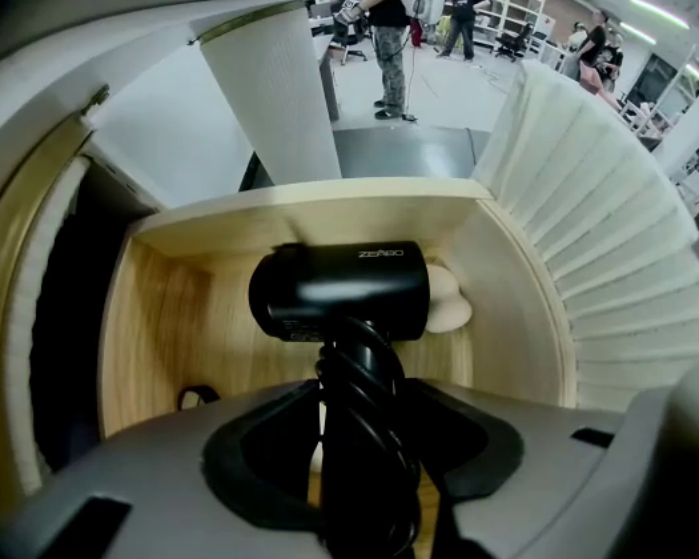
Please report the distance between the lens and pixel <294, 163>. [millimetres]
612 mm
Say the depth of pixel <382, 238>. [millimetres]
137 mm
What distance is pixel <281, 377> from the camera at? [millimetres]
169 mm
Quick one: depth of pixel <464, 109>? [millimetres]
1358 mm
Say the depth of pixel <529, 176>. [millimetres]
70 mm
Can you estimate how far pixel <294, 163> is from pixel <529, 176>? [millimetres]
694 mm
